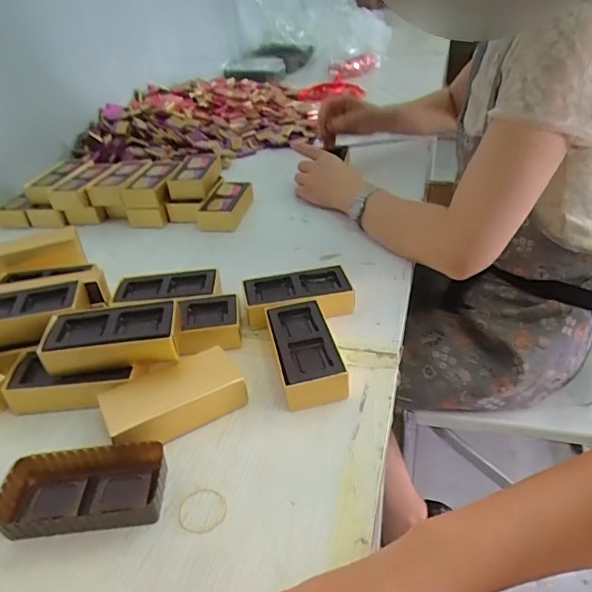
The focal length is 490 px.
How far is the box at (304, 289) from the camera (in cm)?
52.7
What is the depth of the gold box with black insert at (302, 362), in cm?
45.7
